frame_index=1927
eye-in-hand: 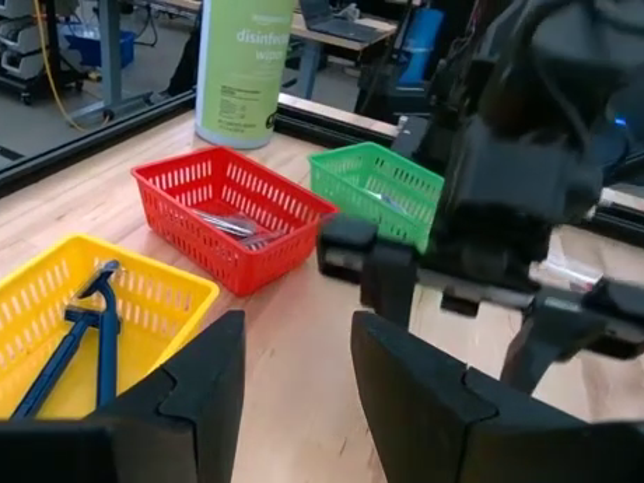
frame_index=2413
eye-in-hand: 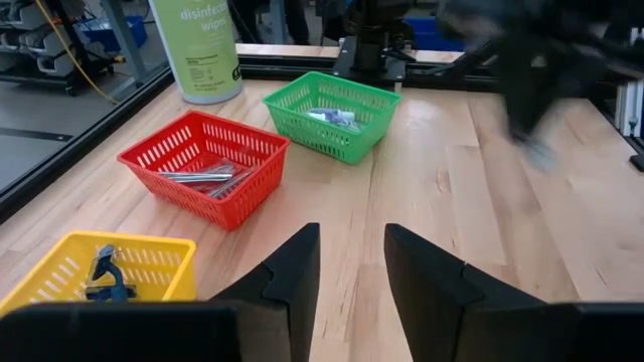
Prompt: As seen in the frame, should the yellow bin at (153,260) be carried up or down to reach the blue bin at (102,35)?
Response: Up

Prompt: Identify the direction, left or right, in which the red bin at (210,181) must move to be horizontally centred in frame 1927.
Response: Right

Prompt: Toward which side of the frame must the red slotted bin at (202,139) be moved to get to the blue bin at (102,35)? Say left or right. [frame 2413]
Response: Left

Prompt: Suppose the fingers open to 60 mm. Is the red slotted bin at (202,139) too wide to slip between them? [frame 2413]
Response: Yep

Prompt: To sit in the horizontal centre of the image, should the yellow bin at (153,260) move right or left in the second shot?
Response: Right

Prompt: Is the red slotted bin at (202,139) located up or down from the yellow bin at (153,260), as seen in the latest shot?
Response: Up

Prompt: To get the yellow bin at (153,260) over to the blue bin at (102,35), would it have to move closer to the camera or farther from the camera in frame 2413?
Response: Farther

